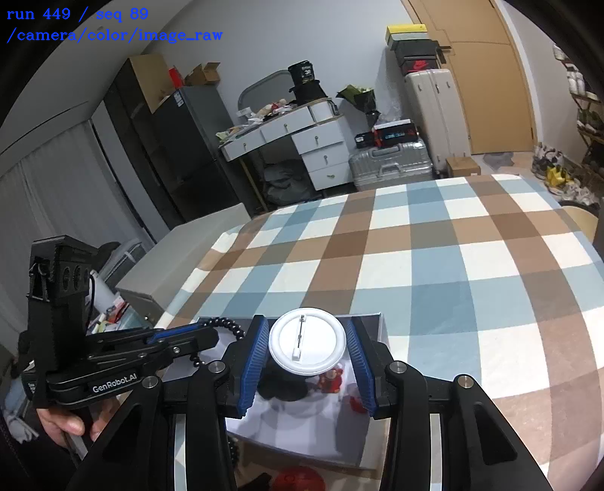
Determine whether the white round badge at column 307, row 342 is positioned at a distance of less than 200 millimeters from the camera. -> Yes
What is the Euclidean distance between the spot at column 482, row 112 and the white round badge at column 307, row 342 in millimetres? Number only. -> 2191
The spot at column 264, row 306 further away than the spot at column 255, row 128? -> No
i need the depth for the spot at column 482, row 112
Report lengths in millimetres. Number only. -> 1203
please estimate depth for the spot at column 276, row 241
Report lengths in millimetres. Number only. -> 441
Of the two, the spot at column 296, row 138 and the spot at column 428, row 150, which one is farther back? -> spot at column 296, row 138
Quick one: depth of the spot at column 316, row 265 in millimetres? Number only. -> 328
